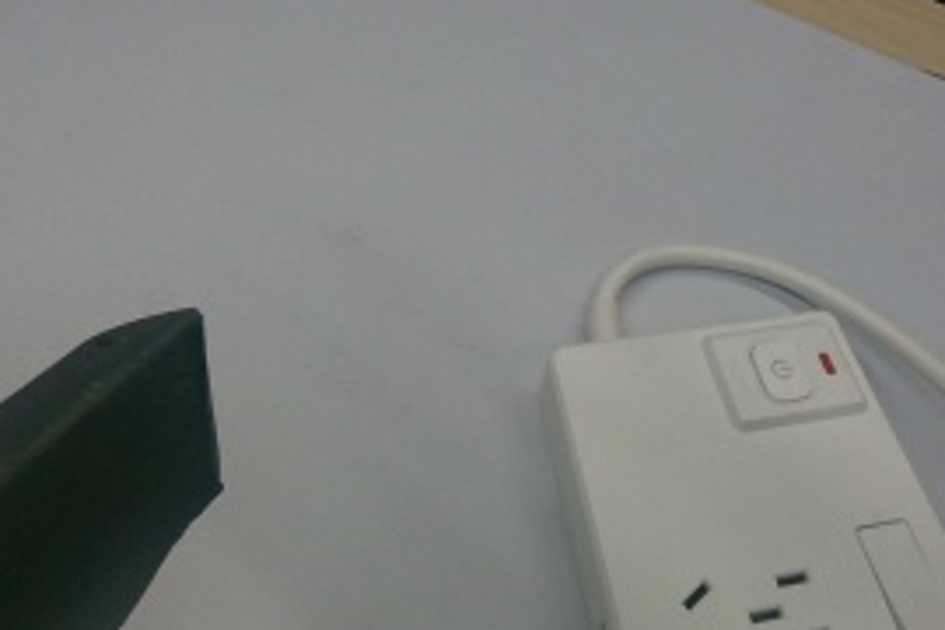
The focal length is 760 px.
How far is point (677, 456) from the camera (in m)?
0.19
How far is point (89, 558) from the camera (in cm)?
6.7
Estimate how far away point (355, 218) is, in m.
0.26
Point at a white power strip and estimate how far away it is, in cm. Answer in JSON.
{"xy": [785, 565], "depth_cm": 17.6}
